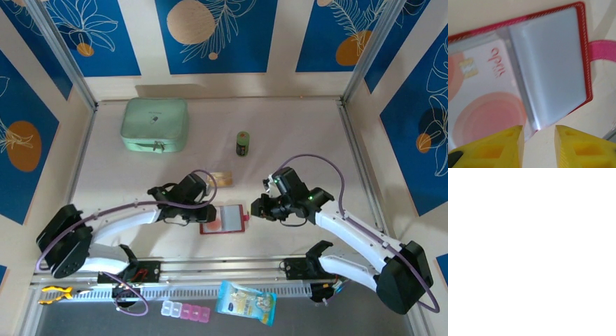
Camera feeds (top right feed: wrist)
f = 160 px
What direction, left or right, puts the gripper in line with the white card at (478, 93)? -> left
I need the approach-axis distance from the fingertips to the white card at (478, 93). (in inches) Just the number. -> 0.9
